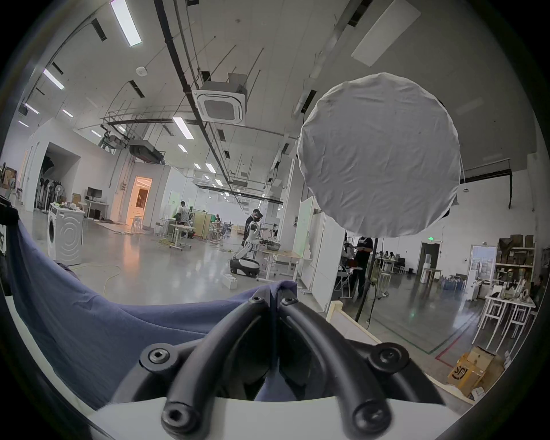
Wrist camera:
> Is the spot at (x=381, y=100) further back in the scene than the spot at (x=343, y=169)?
no
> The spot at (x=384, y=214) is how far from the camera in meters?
approx. 0.702m
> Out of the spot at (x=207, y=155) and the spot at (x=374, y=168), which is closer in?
the spot at (x=374, y=168)
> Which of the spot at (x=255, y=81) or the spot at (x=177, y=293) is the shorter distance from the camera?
the spot at (x=177, y=293)
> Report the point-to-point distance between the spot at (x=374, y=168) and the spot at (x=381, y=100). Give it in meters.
approx. 0.308m
